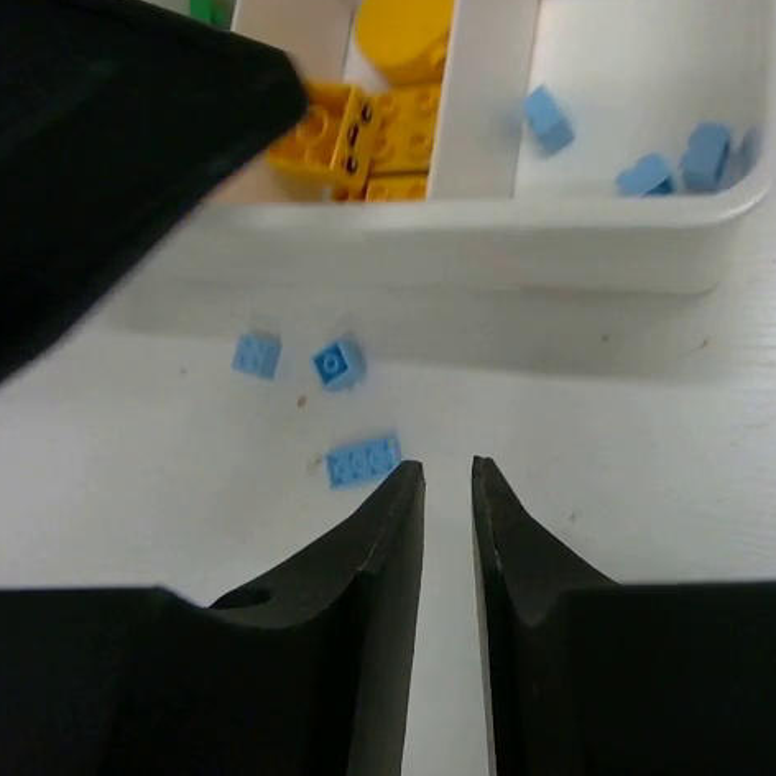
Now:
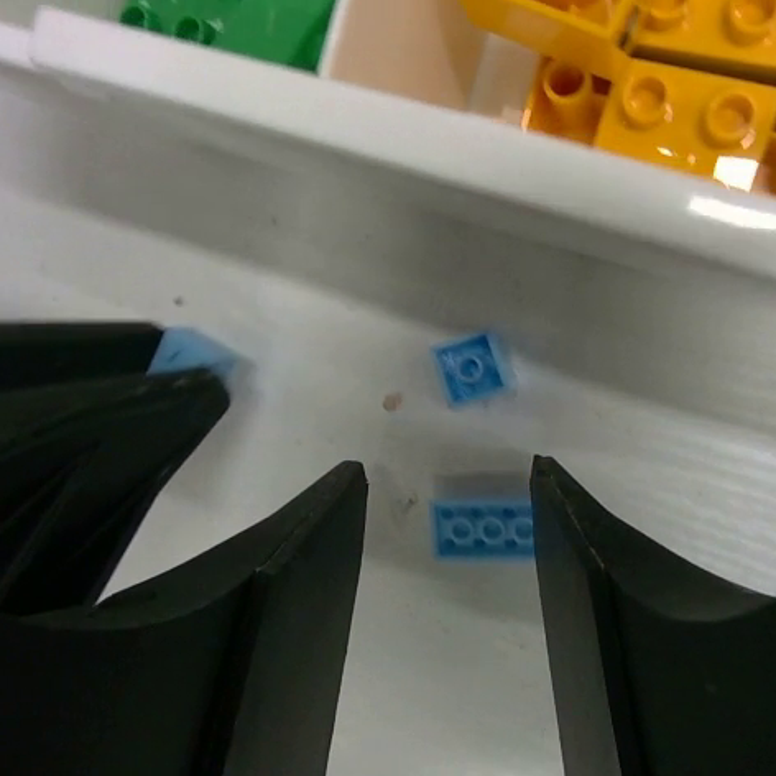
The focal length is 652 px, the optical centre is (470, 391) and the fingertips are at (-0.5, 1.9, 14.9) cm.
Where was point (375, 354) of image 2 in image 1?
[289, 374]
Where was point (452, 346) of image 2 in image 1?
[320, 354]
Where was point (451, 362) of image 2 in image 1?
[322, 364]
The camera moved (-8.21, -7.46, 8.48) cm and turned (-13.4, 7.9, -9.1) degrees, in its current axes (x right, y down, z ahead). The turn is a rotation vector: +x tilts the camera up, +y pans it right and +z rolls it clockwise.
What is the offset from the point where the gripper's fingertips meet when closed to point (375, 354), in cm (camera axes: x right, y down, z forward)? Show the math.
Same point in image 1: (289, 374)
Lens distortion: small
Without the rotation = (289, 374) rotated by (13.4, -7.9, 9.1) degrees = (196, 174)
Parallax in y = 174 - 354 = -180 px
Pixels from centre = 174 - 391 = -217 px
Depth = (focal length * move down - pixels from centre * move ahead) / parallax = (652 * (-7.46) - (-217) * 8.48) / (-180) = (-4863.92 - (-1840.16)) / (-180) = -3023.76 / (-180) = 16.8 cm
Right of the camera = (x - centre x) * depth / focal length = (375 - 470) * 16.8 / 652 = -2.4 cm
Down from the camera = (y - centre y) * depth / focal length = (354 - 391) * 16.8 / 652 = -1.0 cm
Offset = (right, down, depth) - fingertips = (-2.4, -1.0, 16.8) - (-0.5, 1.9, 14.9) = (-1.9, -2.9, 1.9) cm
If I closed now, would that point be between the fingertips? no
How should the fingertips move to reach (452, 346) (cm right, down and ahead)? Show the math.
Same point in image 1: (320, 354)
Lens distortion: small
Without the rotation = (320, 354) rotated by (13.4, -7.9, 9.1) degrees = (233, 158)
Parallax in x = 233 - 452 = -219 px
Pixels from centre = 233 - 470 = -237 px
Depth = (focal length * move right - pixels from centre * move ahead) / parallax = (652 * (-8.21) - (-237) * 8.48) / (-219) = (-5352.92 - (-2009.76)) / (-219) = -3343.16 / (-219) = 15.3 cm
Right of the camera = (x - centre x) * depth / focal length = (452 - 470) * 15.3 / 652 = -0.4 cm
Down from the camera = (y - centre y) * depth / focal length = (346 - 391) * 15.3 / 652 = -1.1 cm
Offset = (right, down, depth) - fingertips = (-0.4, -1.1, 15.3) - (-0.5, 1.9, 14.9) = (0.1, -3.0, 0.4) cm
If I closed now, would that point be between the fingertips? no
